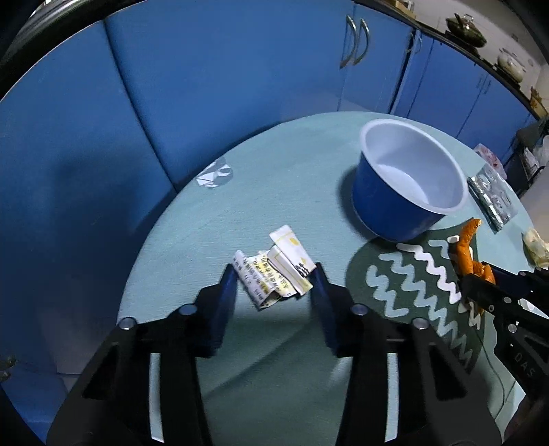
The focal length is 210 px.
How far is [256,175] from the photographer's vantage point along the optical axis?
0.549ft

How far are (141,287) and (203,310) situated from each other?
0.073 metres

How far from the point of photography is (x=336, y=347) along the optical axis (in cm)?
6.5

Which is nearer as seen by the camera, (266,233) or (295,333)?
(295,333)

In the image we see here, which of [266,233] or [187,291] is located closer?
[187,291]

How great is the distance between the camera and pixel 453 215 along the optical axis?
0.474ft

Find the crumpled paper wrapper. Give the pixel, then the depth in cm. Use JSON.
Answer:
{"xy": [272, 270], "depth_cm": 11.0}

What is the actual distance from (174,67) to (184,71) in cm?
1.0

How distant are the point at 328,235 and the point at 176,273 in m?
0.104

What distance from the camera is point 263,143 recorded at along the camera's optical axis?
0.623ft

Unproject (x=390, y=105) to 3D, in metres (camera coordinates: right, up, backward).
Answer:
(0.618, 0.606, -0.874)

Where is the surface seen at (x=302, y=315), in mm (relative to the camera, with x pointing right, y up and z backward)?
(16, -54, -112)

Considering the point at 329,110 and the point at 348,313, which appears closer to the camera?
the point at 348,313

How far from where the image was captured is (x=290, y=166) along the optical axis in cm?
17.2

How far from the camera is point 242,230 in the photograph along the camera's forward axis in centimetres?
14.1

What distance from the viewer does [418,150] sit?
13.1 centimetres

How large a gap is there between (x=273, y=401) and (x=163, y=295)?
9.4 centimetres

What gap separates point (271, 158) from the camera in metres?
0.178
